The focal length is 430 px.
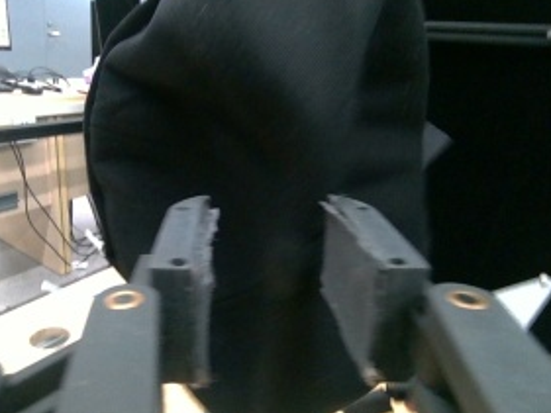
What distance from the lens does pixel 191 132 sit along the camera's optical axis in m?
0.160

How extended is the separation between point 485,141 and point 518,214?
18.6 centimetres

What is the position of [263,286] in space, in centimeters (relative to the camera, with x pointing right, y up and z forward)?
(-0.5, -3.0, 15.8)

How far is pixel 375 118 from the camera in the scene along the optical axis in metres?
0.174

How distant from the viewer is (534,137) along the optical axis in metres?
0.999

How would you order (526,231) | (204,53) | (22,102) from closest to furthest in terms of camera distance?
(204,53) → (526,231) → (22,102)

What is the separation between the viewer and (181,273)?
7.6 cm

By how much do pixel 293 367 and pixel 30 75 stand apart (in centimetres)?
191.7

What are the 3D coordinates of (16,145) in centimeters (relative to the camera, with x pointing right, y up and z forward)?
(-85.6, 20.2, 130.6)

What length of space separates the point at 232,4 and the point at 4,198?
149.8 centimetres

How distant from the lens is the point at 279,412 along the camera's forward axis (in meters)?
0.171

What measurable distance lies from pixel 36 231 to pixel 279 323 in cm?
160.2

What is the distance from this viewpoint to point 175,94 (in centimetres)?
15.4

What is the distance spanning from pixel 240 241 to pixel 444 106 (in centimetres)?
102.0

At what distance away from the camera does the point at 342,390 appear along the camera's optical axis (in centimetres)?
17.6

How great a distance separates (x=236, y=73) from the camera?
0.139 meters

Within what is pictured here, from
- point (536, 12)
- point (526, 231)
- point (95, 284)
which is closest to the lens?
point (95, 284)

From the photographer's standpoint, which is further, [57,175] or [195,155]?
[57,175]

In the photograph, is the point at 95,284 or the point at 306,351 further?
the point at 95,284

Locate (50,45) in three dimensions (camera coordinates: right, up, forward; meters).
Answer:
(-2.047, 1.468, 3.620)

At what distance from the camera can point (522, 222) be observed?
1057 mm

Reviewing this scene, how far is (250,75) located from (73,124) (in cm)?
131.1

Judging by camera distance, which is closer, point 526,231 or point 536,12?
point 536,12
